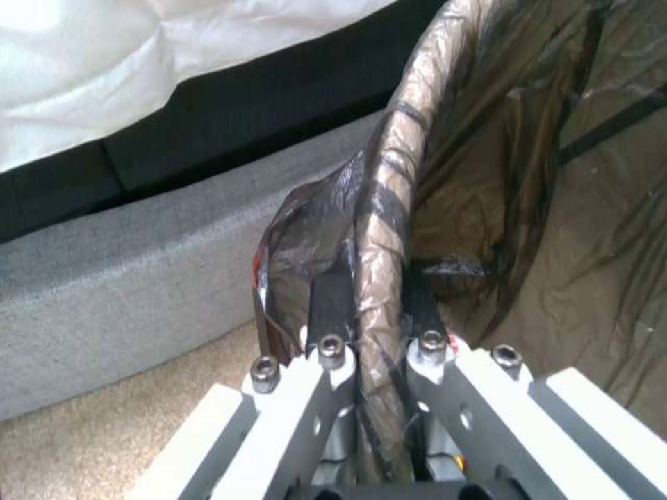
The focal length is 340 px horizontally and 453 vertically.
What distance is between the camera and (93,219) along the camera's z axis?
29.5 centimetres

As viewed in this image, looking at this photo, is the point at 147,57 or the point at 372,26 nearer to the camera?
the point at 147,57

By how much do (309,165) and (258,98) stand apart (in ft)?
0.255

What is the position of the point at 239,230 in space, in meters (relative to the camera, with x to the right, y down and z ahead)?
(-0.092, -0.016, 0.334)

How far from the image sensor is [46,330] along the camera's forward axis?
30.1 centimetres

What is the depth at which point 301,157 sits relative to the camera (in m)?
0.356

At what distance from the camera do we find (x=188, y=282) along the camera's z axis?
34.7 centimetres

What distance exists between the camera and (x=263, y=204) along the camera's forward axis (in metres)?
0.338

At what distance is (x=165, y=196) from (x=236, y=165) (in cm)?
6.9

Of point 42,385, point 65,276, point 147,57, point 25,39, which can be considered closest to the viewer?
point 25,39

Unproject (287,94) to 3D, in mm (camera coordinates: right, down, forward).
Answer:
(-42, -108, 311)

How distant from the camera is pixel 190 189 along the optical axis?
1.066ft

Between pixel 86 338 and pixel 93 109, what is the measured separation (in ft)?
0.710

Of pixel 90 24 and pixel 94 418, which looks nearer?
pixel 90 24

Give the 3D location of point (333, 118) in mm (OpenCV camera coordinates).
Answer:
(0, -106, 360)

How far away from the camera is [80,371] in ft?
1.205

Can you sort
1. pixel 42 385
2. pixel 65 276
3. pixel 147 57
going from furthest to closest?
pixel 42 385
pixel 65 276
pixel 147 57

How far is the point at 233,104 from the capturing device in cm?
29.1

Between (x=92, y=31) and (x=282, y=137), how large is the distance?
0.194 metres

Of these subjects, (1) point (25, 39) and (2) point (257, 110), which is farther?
(2) point (257, 110)

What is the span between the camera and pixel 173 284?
0.338m

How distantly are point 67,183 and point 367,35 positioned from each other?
0.873 feet

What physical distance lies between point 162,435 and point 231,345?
10.9 cm
